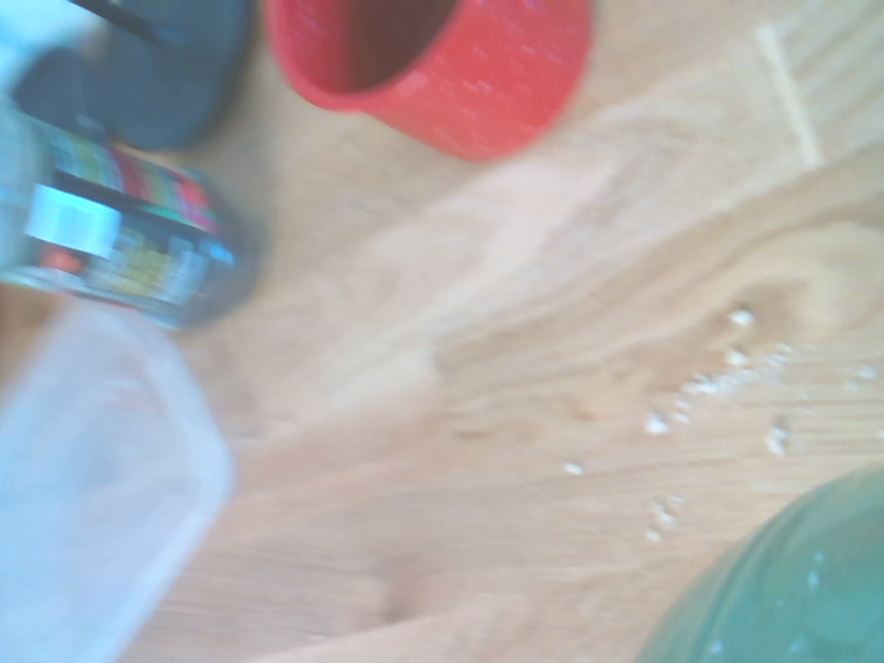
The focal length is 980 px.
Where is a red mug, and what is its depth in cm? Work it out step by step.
Position in the image: (467, 76)
Opposite edges: (289, 80), (576, 80)
Size in the image = 576 - 289 = 287 px
Physical size: about 10.1 cm
Distance = focal length * physical size / size in the image = 980 * 10.1 / 287 = 34.5 cm
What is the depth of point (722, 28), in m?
0.322
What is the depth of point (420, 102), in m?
0.320
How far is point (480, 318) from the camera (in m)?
0.368
